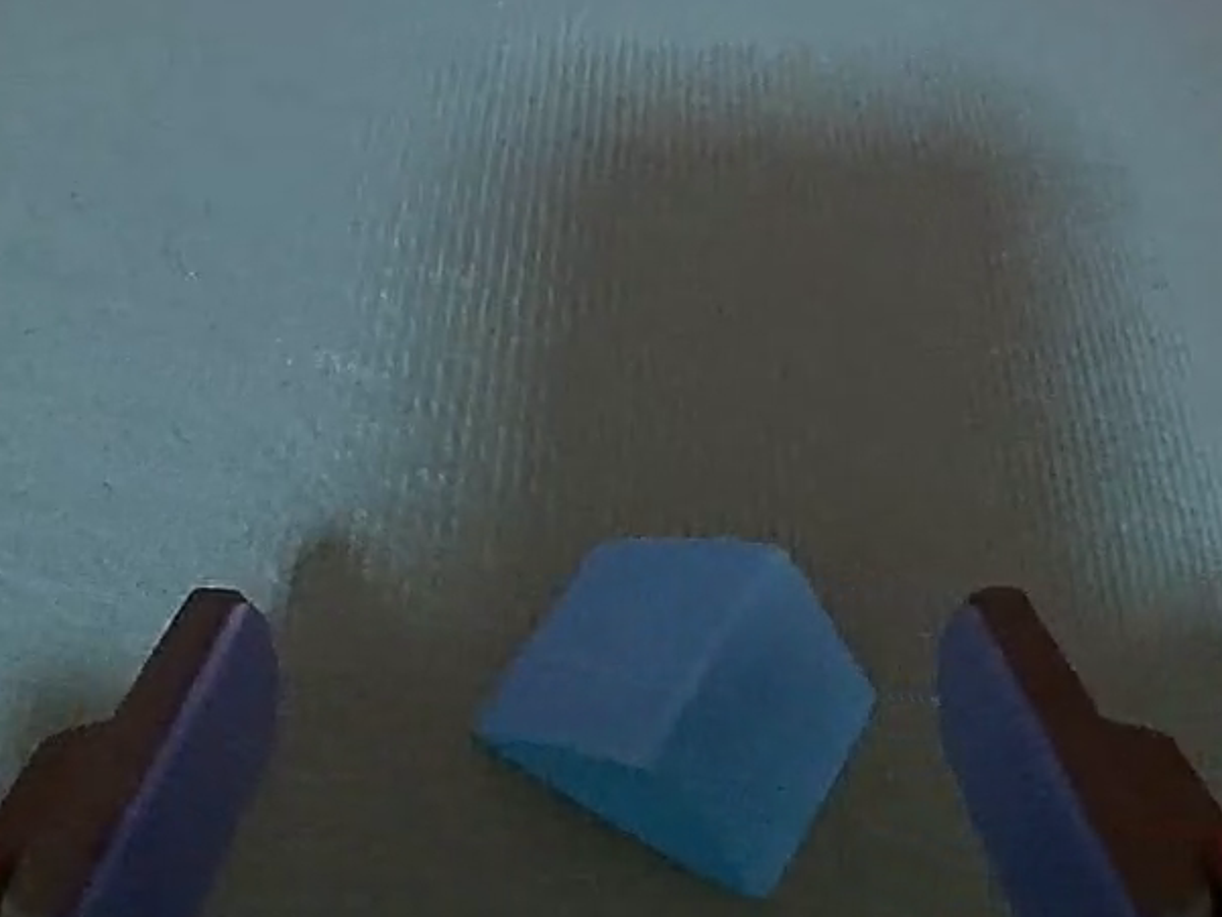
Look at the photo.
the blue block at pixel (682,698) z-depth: 12 cm
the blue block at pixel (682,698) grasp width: 4 cm
